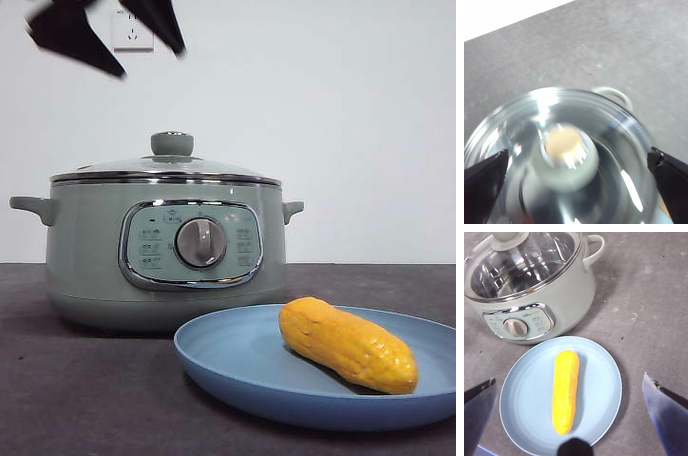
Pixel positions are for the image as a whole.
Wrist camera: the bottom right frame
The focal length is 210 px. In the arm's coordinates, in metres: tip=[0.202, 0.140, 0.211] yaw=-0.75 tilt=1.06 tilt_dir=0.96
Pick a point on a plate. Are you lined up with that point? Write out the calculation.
Plate: at (600, 386)
Going straight down, the gripper lands at: (604, 453)
Gap right in the image: about 0.003 m
Gap up in the image: about 0.095 m
Image right, in the arm's axes = (cos(yaw), sin(yaw)) = (cos(-0.75), sin(-0.75)) = (0.732, -0.682)
Image up, in the arm's axes = (-sin(yaw), cos(yaw)) = (0.682, 0.732)
Move = gap right * image right + gap up * image up = 0.003 * (0.732, -0.682) + 0.095 * (0.682, 0.732) = (0.067, 0.067) m
New position = tip + move = (0.202, 0.140) + (0.067, 0.067) = (0.269, 0.207) m
Distance to move = sqrt(0.067^2 + 0.067^2) = 0.095 m
Lined up (within 0.02 m)? 0.095 >= 0.02, so no
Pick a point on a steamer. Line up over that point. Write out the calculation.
Steamer: at (572, 292)
Going straight down, the gripper lands at: (604, 453)
Gap right in the image: about -0.023 m
Gap up in the image: about 0.224 m
Image right, in the arm's axes = (cos(yaw), sin(yaw)) = (cos(-0.75), sin(-0.75)) = (0.732, -0.682)
Image up, in the arm's axes = (-sin(yaw), cos(yaw)) = (0.682, 0.732)
Move = gap right * image right + gap up * image up = -0.023 * (0.732, -0.682) + 0.224 * (0.682, 0.732) = (0.136, 0.180) m
New position = tip + move = (0.202, 0.140) + (0.136, 0.180) = (0.338, 0.320) m
Distance to move = sqrt(0.136^2 + 0.180^2) = 0.226 m
Lined up before moving (within 0.02 m)? 0.226 >= 0.02, so no
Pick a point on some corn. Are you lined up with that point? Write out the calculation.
Corn: at (565, 390)
Going straight down, the gripper lands at: (604, 453)
Gap right in the image: about -0.047 m
Gap up in the image: about 0.077 m
Image right, in the arm's axes = (cos(yaw), sin(yaw)) = (cos(-0.75), sin(-0.75)) = (0.732, -0.682)
Image up, in the arm's axes = (-sin(yaw), cos(yaw)) = (0.682, 0.732)
Move = gap right * image right + gap up * image up = -0.047 * (0.732, -0.682) + 0.077 * (0.682, 0.732) = (0.018, 0.088) m
New position = tip + move = (0.202, 0.140) + (0.018, 0.088) = (0.220, 0.228) m
Distance to move = sqrt(0.018^2 + 0.088^2) = 0.090 m
Lined up (within 0.02 m)? 0.090 >= 0.02, so no
